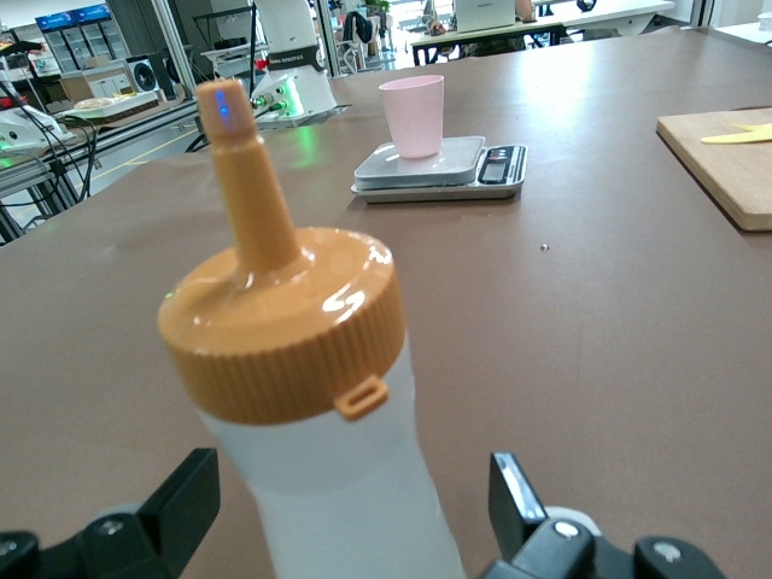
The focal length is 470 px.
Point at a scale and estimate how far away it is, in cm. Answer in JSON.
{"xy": [467, 169], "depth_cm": 51.6}
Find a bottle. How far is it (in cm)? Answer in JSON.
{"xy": [285, 334], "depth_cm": 8.3}
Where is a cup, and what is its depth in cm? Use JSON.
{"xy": [414, 99], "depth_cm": 52.0}
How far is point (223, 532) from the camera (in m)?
0.226
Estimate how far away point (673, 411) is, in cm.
24.6
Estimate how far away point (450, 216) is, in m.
0.503
